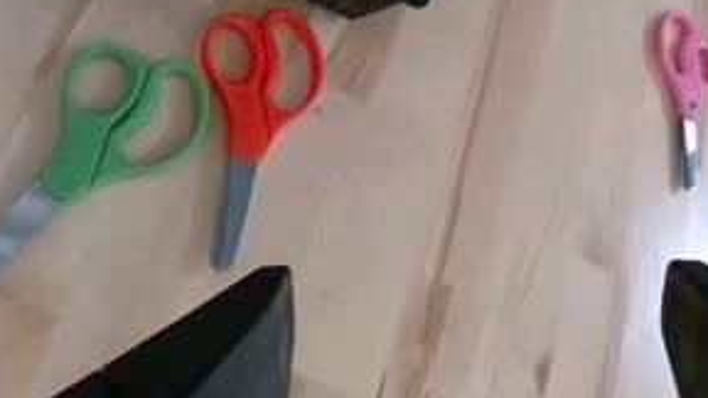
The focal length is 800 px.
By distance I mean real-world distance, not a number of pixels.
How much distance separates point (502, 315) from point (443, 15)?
0.159m

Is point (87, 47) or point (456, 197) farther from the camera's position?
point (456, 197)

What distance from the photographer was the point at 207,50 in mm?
346

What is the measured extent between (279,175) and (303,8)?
0.084 metres

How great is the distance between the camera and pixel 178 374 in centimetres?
7.5

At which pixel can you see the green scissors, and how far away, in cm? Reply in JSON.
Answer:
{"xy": [94, 138], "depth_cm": 31.3}

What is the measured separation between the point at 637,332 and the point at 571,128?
4.63 inches

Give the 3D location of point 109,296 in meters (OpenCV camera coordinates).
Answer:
(-0.090, 0.036, 0.307)

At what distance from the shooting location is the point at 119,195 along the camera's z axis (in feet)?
1.043

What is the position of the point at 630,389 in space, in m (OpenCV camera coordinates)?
(0.146, 0.100, 0.411)

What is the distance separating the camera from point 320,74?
368 mm

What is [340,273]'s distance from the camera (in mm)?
353

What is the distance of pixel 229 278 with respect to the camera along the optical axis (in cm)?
33.0

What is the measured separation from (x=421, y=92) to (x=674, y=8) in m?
0.226

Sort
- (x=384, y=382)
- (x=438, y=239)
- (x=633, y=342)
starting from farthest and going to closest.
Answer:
1. (x=633, y=342)
2. (x=438, y=239)
3. (x=384, y=382)

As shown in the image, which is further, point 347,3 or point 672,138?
point 672,138

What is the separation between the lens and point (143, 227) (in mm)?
319

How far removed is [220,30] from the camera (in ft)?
1.161
